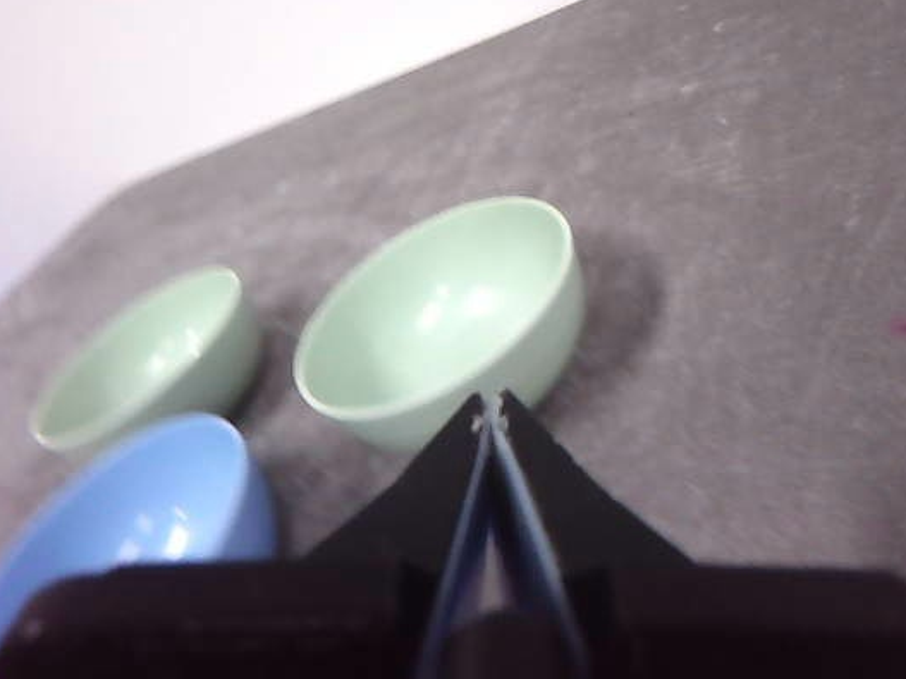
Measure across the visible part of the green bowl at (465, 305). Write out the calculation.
Real span ~ 13.2 cm
Edge pixels: (297, 380), (580, 273)
Apparent span = sqrt((580 - 297)**2 + (380 - 273)**2) = 303 px
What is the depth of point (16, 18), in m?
0.902
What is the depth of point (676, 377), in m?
0.309
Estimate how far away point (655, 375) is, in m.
0.315
